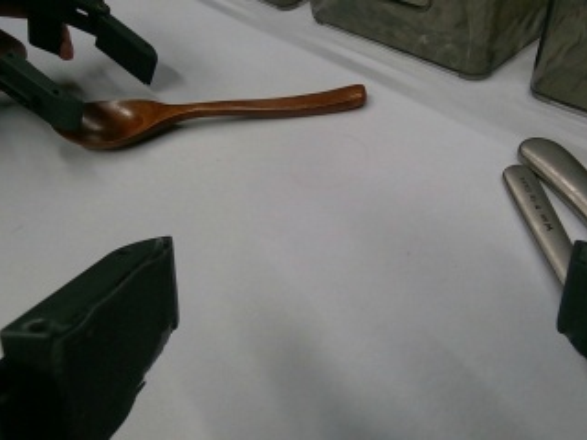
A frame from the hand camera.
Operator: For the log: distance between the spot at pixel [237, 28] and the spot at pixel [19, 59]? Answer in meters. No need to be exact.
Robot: About 0.16m
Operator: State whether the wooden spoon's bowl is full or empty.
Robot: Empty
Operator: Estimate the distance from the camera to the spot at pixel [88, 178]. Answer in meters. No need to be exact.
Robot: About 0.23m
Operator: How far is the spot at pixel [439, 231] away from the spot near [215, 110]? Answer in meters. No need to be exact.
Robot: About 0.14m
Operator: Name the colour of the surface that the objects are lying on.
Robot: The surface is a pale grey-white.
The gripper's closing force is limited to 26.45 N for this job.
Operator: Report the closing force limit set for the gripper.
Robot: The gripper's closing force limit is 26.45 N.
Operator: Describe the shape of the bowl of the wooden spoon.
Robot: The bowl of the spoon is a rounded oval.
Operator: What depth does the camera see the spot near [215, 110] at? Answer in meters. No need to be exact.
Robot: About 0.23m
